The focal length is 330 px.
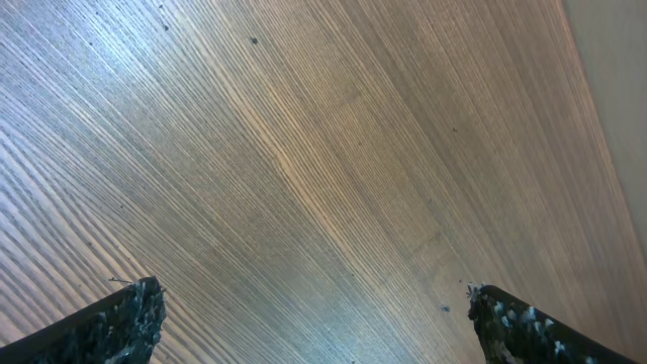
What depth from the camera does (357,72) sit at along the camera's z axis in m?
0.287

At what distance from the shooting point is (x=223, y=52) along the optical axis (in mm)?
243

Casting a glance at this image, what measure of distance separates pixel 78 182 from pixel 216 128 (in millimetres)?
98

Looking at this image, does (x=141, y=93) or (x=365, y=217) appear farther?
(x=365, y=217)

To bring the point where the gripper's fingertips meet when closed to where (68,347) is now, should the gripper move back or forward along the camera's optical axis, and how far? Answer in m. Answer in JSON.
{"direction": "back", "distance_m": 0.035}

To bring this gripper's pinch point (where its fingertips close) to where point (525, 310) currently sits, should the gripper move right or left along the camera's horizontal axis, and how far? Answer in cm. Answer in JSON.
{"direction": "right", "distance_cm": 4.8}

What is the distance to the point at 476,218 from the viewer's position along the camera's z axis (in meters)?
0.360

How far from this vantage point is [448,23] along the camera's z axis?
0.318 metres

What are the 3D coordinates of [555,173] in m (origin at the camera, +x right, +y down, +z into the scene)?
(0.287, -0.012, 0.403)

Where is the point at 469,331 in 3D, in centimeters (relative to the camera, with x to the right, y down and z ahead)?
(16.8, 17.1, 37.6)

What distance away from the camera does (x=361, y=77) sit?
0.289 metres

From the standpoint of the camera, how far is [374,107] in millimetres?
297

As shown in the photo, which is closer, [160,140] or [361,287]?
[160,140]

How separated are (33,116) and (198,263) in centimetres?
14.3

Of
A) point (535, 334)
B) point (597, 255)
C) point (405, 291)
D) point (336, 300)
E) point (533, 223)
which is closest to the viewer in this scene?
point (535, 334)

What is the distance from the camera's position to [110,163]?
0.734ft

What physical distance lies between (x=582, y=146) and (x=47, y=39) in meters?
0.552

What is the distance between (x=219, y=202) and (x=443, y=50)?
25.4cm

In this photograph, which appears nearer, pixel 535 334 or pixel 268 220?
pixel 535 334

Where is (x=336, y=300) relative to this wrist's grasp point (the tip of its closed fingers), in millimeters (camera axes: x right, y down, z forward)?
(12, 75, 208)

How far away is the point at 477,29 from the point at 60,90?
363 millimetres

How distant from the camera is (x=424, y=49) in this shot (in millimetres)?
311

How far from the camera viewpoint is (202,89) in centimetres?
24.1

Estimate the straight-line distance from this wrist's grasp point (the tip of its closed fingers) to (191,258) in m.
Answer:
0.187

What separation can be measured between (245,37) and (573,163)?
1.387ft

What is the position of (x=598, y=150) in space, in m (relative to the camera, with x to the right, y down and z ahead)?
(0.366, -0.044, 0.431)

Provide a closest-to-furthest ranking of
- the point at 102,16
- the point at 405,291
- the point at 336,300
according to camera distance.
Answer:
1. the point at 102,16
2. the point at 336,300
3. the point at 405,291
